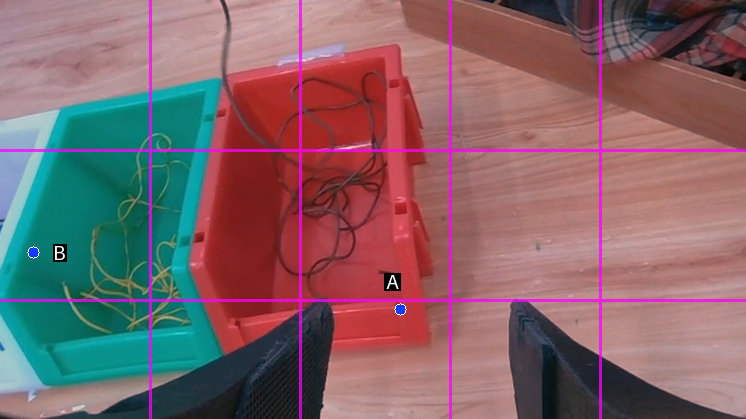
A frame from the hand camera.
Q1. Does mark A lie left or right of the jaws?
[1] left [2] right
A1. 1

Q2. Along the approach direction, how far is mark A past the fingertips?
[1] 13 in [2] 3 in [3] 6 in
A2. 2

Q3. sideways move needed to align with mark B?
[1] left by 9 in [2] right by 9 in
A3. 1

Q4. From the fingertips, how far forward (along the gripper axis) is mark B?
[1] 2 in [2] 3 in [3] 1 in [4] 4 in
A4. 4

